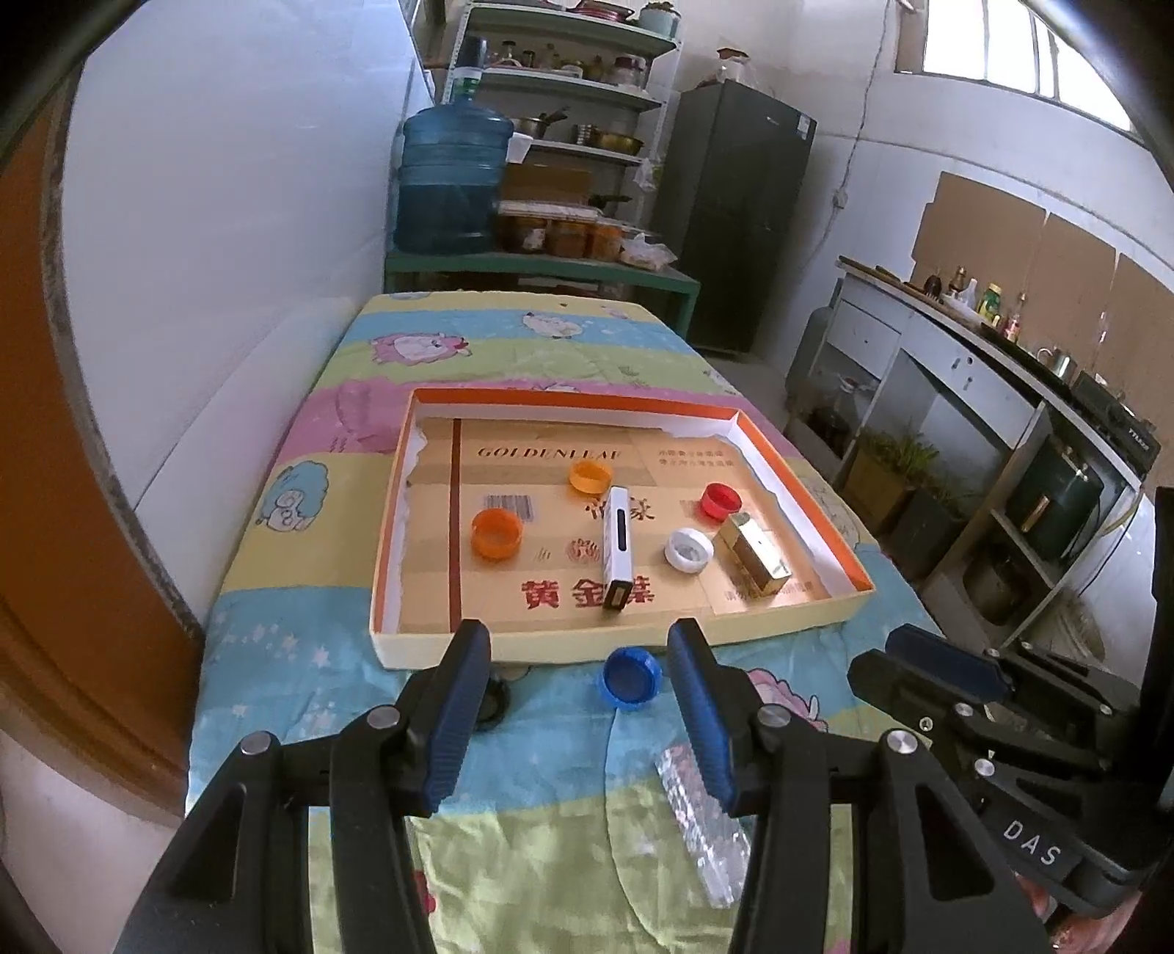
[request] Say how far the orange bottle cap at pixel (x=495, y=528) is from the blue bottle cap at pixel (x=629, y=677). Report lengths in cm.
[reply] 11.7 centimetres
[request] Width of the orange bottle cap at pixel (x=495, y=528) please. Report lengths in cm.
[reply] 3.0 centimetres
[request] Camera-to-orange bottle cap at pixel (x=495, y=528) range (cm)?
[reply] 26.6 centimetres
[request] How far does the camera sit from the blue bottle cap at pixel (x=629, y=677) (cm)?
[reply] 21.2 centimetres
